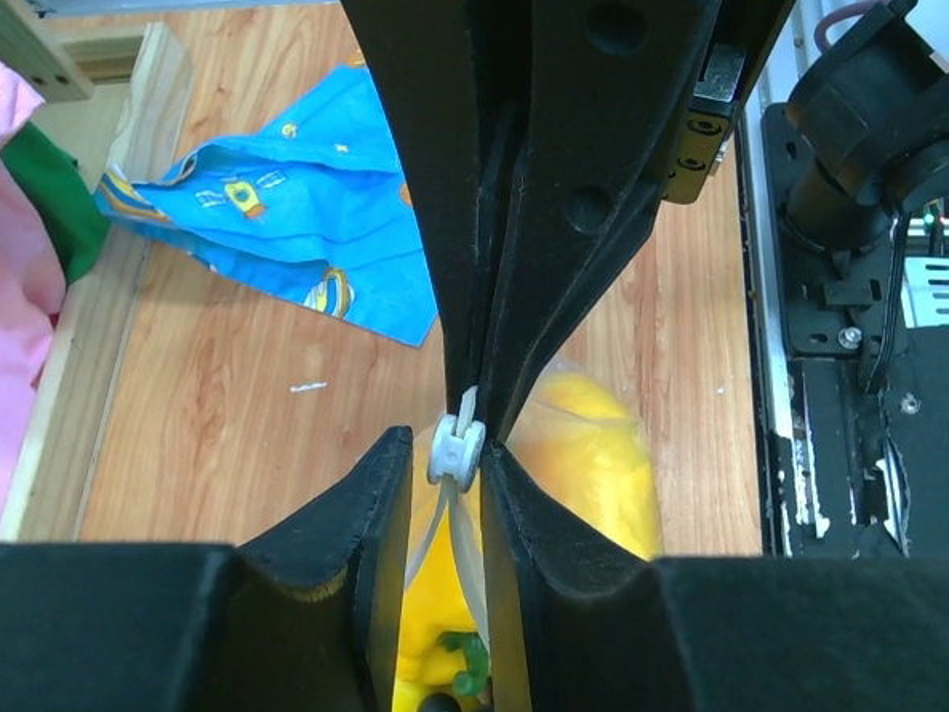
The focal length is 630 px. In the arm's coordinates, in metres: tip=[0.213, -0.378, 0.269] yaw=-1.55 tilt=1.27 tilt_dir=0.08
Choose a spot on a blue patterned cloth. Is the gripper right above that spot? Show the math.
Blue patterned cloth: at (296, 210)
Going straight down, the gripper lands at: (519, 558)
Offset right in the image ≈ -0.153 m
Offset up in the image ≈ 0.235 m
Image right, in the arm's axes = (cos(yaw), sin(yaw)) = (cos(-1.55), sin(-1.55)) = (0.021, -1.000)
Image up, in the arm's axes = (-sin(yaw), cos(yaw)) = (1.000, 0.021)
Move = offset right * image right + offset up * image up = -0.153 * (0.021, -1.000) + 0.235 * (1.000, 0.021) = (0.232, 0.158) m
New position = tip + move = (0.213, -0.378) + (0.232, 0.158) = (0.445, -0.220) m
Length of the move = sqrt(0.232^2 + 0.158^2) = 0.281 m
Lined up (within 0.02 m)? 0.281 >= 0.02, so no
